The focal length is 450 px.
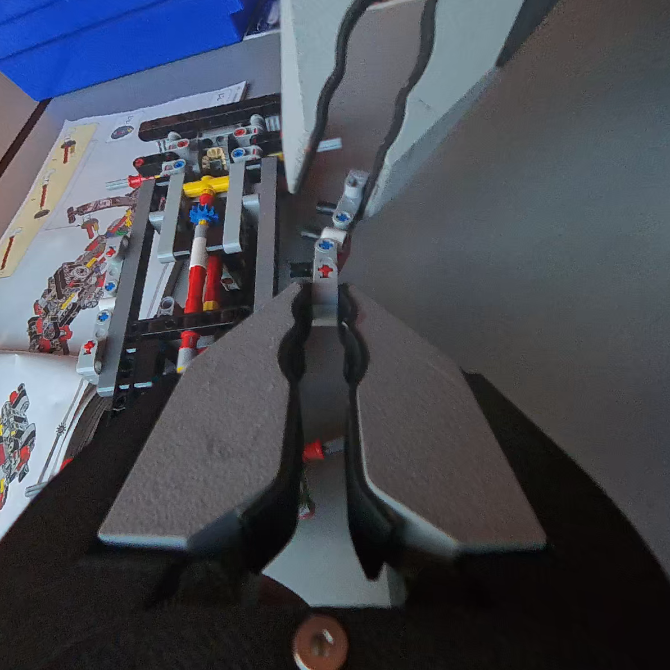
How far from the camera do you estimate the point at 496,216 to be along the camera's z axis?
0.730 ft

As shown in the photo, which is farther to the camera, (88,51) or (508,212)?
(88,51)

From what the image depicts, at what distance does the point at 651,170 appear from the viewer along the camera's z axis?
20.7cm

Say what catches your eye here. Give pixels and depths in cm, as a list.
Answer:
- grey side link (326, 265): 14.2 cm

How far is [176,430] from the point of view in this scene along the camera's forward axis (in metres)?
0.081

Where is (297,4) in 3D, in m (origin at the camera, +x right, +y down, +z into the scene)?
(-0.012, -0.102, 0.138)

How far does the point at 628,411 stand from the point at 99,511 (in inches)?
6.69

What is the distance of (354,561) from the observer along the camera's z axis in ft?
0.558

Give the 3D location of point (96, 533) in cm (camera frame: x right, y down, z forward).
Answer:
(-3.5, 2.8, 6.5)

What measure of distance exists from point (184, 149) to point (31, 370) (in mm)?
143

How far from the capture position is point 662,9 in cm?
25.1

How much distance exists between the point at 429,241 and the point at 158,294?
0.484 ft

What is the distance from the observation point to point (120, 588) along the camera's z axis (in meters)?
0.058

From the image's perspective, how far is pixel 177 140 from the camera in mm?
235

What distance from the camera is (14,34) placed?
412 millimetres

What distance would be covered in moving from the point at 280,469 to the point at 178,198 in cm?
18.4
